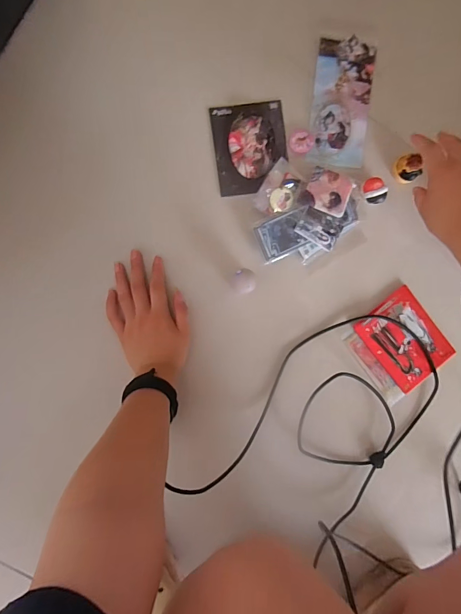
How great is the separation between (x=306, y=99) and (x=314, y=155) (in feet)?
0.245

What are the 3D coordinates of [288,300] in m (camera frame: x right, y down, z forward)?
(0.081, -0.009, 0.514)

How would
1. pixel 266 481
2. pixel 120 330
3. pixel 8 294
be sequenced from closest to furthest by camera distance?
pixel 120 330, pixel 266 481, pixel 8 294

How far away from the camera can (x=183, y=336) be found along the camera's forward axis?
48.1 cm

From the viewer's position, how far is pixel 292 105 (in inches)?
19.61

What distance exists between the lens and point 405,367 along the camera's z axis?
52.4 centimetres

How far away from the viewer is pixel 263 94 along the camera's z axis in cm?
50.0

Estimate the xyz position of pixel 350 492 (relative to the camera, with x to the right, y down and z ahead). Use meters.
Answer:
(0.176, 0.272, 0.536)

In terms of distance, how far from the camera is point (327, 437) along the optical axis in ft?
1.691

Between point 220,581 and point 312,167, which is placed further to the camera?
point 312,167

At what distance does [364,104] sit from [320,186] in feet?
0.428

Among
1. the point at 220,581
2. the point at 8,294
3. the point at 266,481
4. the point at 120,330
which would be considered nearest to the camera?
the point at 220,581

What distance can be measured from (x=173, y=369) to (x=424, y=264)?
37.7 cm

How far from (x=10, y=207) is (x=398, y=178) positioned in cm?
62.4

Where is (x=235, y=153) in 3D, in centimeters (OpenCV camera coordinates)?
(0.7, -20.5, 49.0)

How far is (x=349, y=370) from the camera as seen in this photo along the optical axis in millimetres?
530

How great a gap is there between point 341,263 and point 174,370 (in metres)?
0.274

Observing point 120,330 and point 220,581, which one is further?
point 120,330

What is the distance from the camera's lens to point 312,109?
49.8 centimetres

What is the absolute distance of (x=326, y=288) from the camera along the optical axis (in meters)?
0.516

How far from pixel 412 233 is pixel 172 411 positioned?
406 mm

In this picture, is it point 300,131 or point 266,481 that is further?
point 266,481

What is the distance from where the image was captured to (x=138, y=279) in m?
0.481
